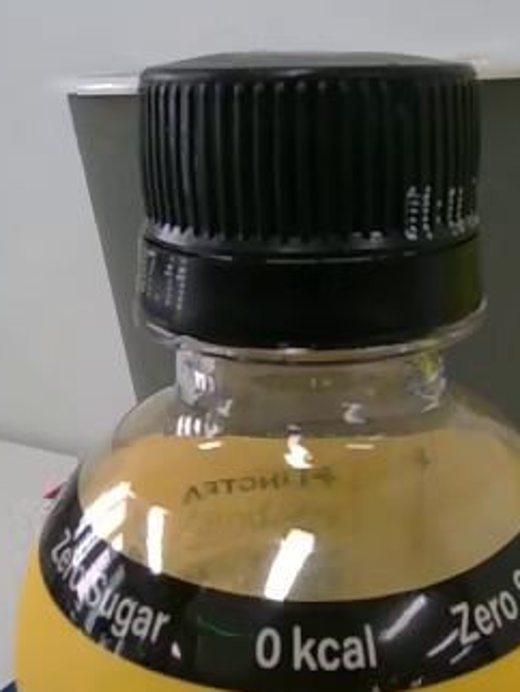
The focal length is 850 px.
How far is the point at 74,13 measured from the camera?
42.6cm

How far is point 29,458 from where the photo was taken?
54.6cm

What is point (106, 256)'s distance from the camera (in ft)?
0.828

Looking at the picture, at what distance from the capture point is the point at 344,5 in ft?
1.178

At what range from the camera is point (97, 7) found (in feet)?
1.371

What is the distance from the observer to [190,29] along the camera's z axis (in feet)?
1.308

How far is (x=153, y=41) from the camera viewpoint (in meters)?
0.410

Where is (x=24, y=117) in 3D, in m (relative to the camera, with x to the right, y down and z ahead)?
(-0.126, -0.124, 0.466)

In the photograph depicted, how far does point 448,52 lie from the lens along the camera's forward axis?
1.135ft

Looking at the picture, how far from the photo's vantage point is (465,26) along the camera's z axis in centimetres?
33.9
